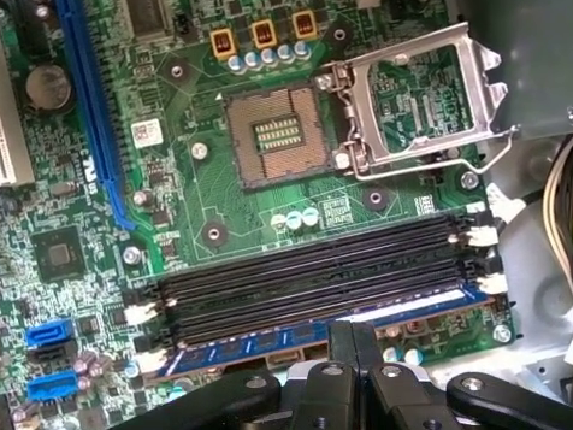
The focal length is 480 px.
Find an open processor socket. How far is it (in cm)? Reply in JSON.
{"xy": [279, 135], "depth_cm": 21.5}
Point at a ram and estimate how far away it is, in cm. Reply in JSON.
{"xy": [291, 343], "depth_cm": 18.9}
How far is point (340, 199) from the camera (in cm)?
21.7
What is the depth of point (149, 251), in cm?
21.8
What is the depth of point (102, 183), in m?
0.206
